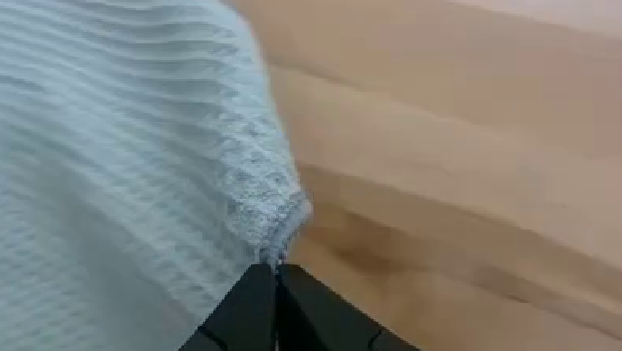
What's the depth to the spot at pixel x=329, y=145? Somewhere near 0.195 metres.
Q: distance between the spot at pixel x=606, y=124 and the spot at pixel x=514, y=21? That's roughly 0.048 metres.
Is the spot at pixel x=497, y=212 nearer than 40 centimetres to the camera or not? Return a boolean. true
